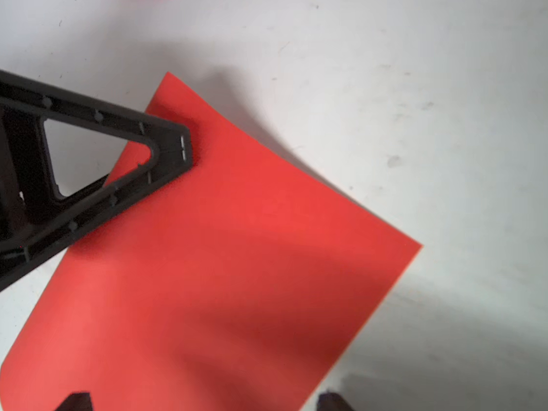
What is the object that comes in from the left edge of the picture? It is a black, tapered part with a triangular opening in it.
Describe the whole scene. A flat red sheet lies at an angle on a whitish surface that has some marks and smudges. A black tapered part with an opening extends over the sheet from the left. Two small dark tips are just visible at the bottom edge.
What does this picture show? It shows a sheet of red paper on a scuffed white surface, with a black frame-like part reaching in from the left.
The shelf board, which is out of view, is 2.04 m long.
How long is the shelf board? The shelf board is 2.04 m long.
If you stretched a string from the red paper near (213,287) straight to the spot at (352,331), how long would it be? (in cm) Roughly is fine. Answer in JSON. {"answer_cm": 5}
